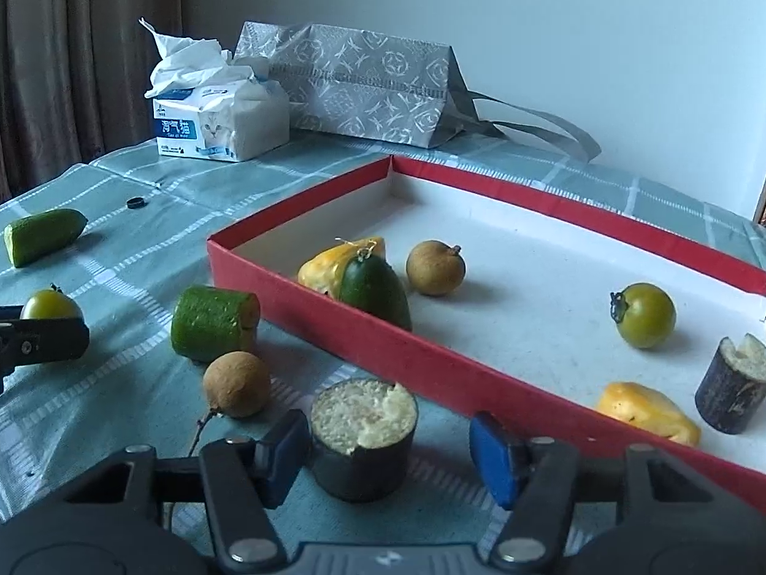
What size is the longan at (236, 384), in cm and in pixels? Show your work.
Physical span ~ 2.6 cm
Edges: (236, 351), (236, 418)
Apparent span = 418 - 351 = 67 px
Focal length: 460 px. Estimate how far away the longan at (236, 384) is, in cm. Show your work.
Distance from the camera = focal length * physical span / apparent span = 460 * 2.6 / 67 = 17.9 cm
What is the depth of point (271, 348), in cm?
20.9
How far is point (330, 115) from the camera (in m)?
0.485
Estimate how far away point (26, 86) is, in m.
0.571
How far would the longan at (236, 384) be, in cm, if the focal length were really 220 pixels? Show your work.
Distance from the camera = focal length * physical span / apparent span = 220 * 2.6 / 67 = 8.5 cm
